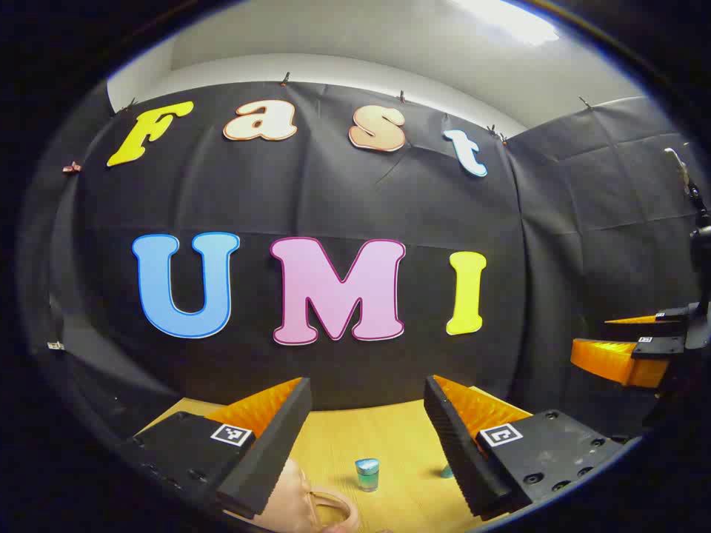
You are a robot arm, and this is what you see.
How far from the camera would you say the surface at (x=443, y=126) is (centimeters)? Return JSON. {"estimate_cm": 91.0}
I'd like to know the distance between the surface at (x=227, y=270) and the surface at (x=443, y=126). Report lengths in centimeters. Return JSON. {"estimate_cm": 112.9}
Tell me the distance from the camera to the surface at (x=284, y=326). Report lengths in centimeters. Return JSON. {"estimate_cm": 61.0}
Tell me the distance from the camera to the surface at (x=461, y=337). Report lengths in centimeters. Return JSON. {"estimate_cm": 73.8}
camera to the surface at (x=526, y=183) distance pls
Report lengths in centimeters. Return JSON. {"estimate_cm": 89.2}
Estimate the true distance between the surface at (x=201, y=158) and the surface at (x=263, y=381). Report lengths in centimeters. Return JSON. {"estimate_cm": 81.7}
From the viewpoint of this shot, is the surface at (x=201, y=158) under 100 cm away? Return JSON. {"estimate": true}
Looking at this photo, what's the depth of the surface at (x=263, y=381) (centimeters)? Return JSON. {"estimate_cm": 60.4}
